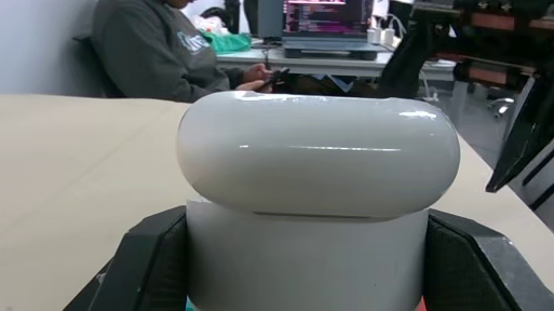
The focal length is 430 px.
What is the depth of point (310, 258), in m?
0.083
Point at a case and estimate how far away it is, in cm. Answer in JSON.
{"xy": [316, 224], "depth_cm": 8.1}
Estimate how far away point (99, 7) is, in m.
0.902
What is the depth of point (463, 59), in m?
0.218
